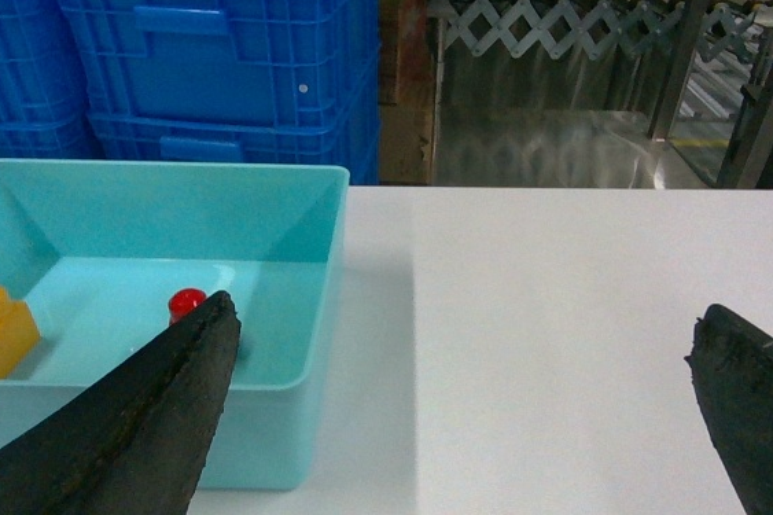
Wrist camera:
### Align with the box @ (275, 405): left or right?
left

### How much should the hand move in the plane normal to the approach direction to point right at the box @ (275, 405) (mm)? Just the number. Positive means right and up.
[-77, -161]

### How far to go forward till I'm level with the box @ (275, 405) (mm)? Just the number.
111

